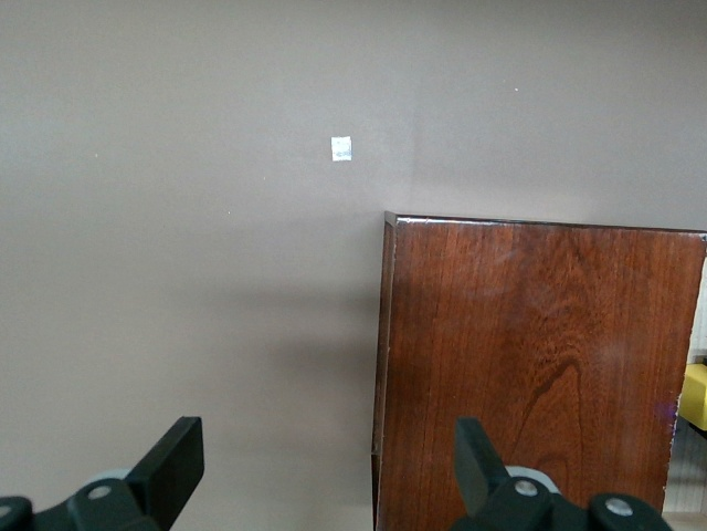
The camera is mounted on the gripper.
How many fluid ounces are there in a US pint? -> 16 fluid ounces
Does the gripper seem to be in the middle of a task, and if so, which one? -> No clear task; nothing is visibly being held
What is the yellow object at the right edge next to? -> The dark reddish-brown wooden panel
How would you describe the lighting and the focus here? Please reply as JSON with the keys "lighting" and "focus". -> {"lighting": "soft indoor light with faint shadows", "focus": "mostly sharp"}
Depth of the point at 461,74 from the viewer (centimetres)? -> 52 cm.
Tell me the distance from the viewpoint to the point at 607,160. [centimetres] -> 54 cm.
Compute the norm of the vector from the point at 665,40 to the point at 40,396. [centimetres] -> 94 cm.
So how far away from us is the small pale square seen at 340,147 in this picture (centimetres)? -> 54 cm.
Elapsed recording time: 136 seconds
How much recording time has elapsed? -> 136 seconds
